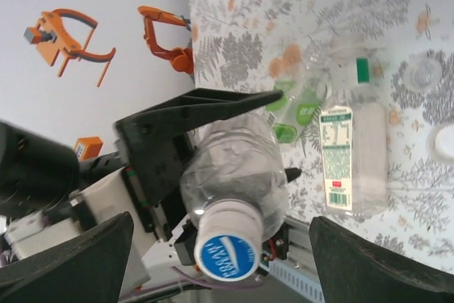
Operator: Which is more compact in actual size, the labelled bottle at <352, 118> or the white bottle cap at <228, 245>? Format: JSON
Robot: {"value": "white bottle cap"}
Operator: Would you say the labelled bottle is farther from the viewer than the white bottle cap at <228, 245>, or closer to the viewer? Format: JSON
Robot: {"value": "farther"}
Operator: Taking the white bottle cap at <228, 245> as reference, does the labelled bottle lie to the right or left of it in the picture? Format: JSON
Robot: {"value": "right"}
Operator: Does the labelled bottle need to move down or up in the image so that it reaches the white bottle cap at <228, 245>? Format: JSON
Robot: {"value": "down"}
